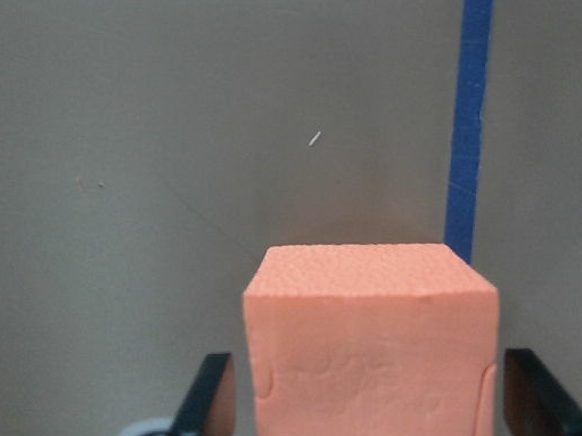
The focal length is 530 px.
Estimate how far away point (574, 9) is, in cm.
17.6
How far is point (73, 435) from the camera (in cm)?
18.3
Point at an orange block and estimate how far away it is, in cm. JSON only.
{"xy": [371, 337], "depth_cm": 12.0}
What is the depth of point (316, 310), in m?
0.12
